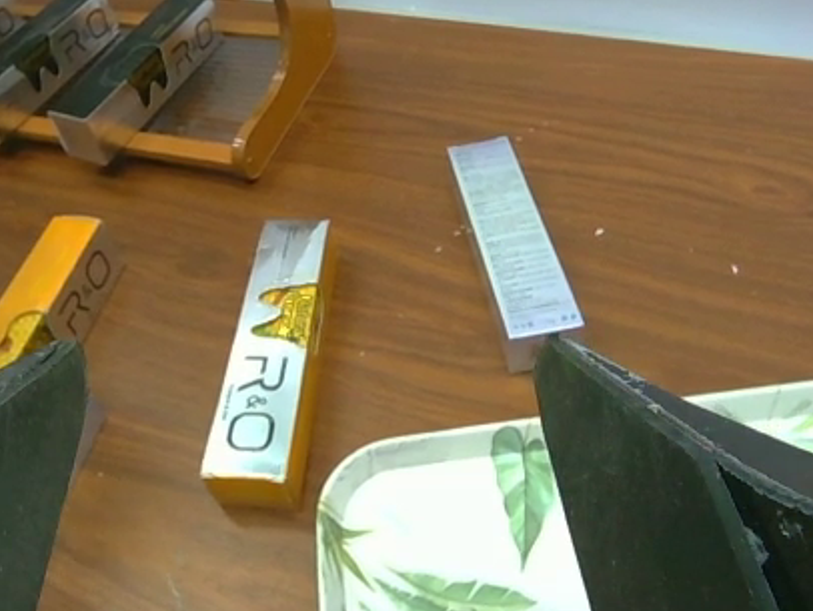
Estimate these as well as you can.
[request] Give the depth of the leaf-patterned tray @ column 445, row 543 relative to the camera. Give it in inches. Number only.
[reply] 16.1
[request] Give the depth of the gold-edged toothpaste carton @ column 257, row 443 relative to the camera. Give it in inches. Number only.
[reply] 16.8
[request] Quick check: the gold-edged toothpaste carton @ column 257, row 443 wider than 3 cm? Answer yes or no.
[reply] Yes.
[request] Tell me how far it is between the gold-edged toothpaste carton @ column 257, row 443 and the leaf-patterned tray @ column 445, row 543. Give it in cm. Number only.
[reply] 11.2
